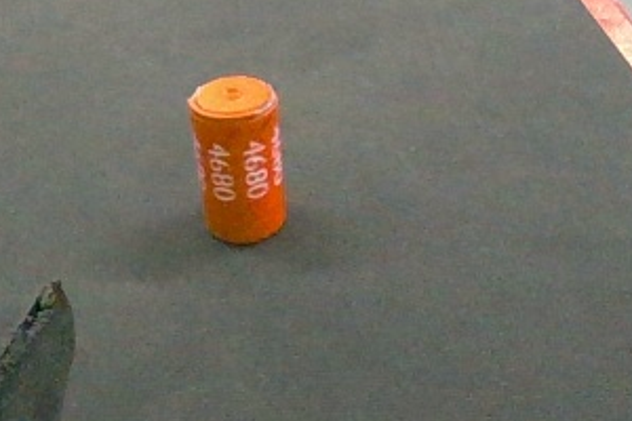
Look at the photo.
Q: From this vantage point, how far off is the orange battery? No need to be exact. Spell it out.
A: sixteen inches
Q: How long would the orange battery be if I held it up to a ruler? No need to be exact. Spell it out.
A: three inches
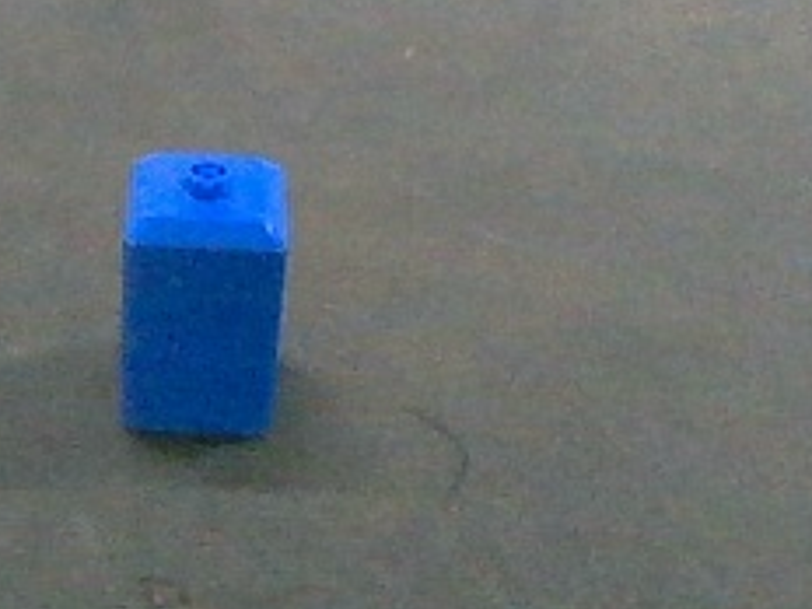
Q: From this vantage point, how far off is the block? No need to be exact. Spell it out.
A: fifteen inches
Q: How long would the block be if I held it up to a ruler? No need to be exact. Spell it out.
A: three inches
